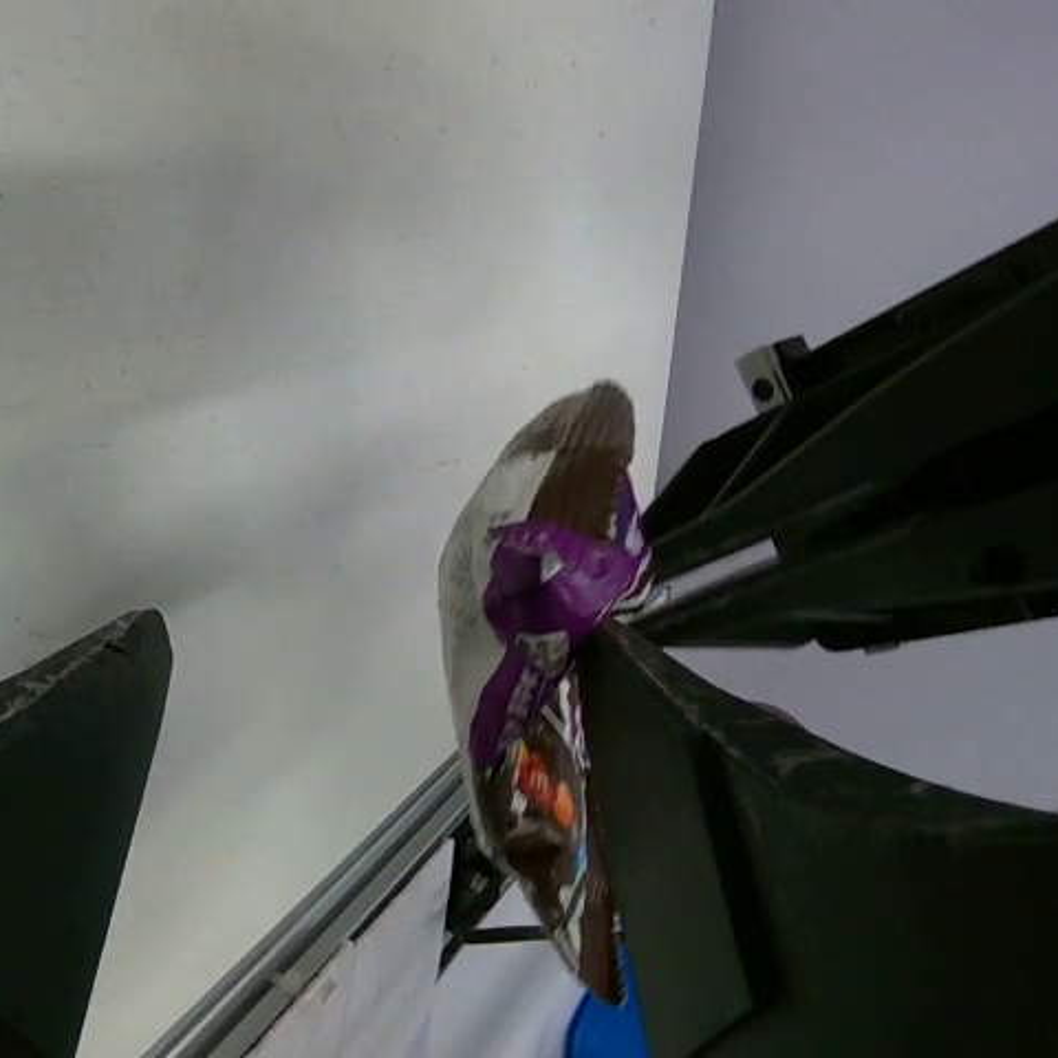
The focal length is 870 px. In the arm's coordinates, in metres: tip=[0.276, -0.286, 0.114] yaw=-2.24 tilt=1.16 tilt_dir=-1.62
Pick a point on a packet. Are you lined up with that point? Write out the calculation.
Packet: at (545, 556)
Spot straight below the gripper: (7, 547)
Offset right in the image ≈ 0.006 m
Offset up in the image ≈ 0.017 m
Image right, in the arm's axes = (cos(yaw), sin(yaw)) = (cos(-2.24), sin(-2.24)) = (-0.620, -0.784)
Image up, in the arm's axes = (-sin(yaw), cos(yaw)) = (0.784, -0.620)
Move = offset right · image right + offset up · image up = 0.006 · (-0.620, -0.784) + 0.017 · (0.784, -0.620) = (0.010, -0.015) m
Target = tip + move = (0.276, -0.286) + (0.010, -0.015) = (0.286, -0.301) m
Length of the move = √(0.010² + (-0.015)²) = 0.018 m
Lined up (within 0.02 m)? 0.018 < 0.02, so yes
